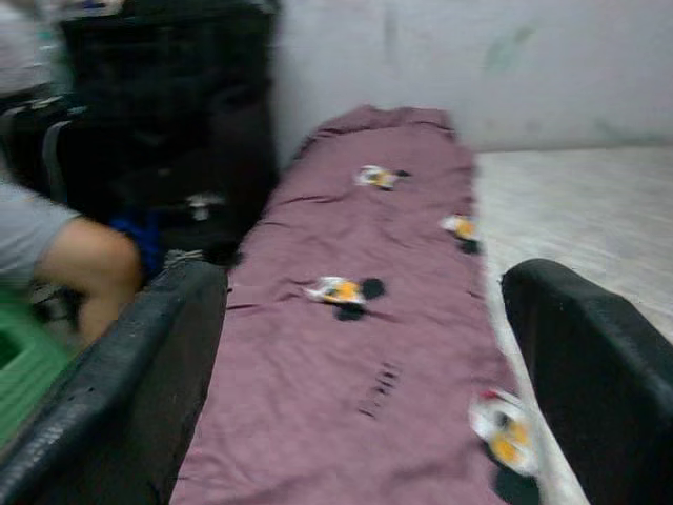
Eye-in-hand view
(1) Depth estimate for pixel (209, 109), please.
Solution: 1005 mm
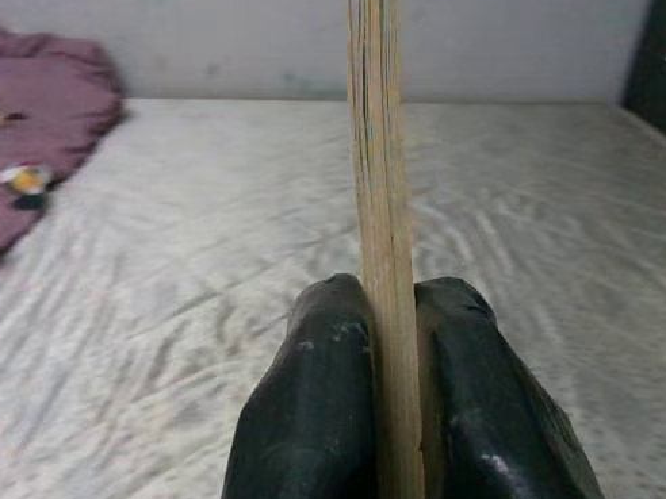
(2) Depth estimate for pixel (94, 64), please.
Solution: 1257 mm
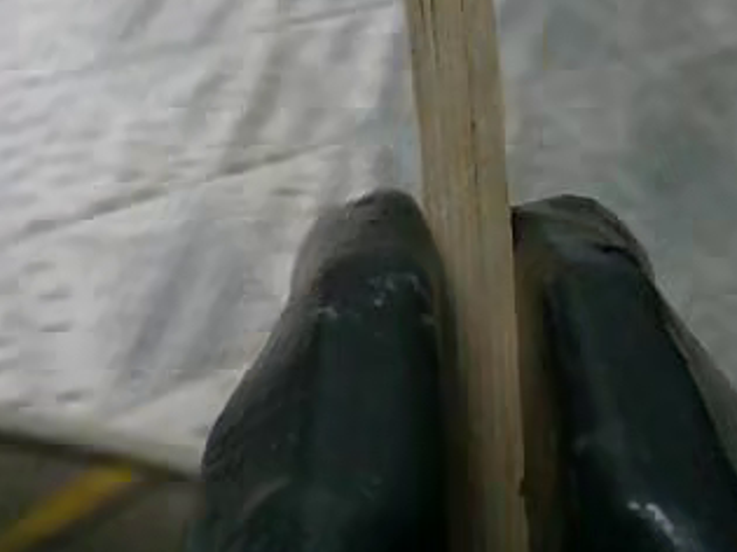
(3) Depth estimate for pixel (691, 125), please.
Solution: 534 mm
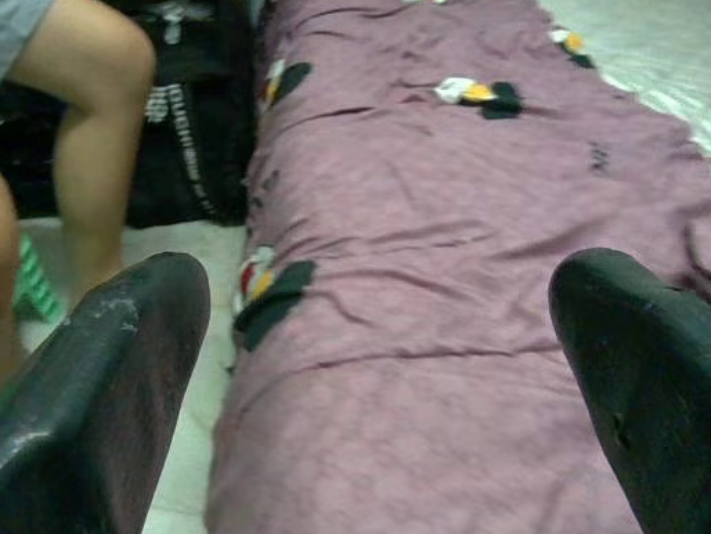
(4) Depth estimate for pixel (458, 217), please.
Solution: 533 mm
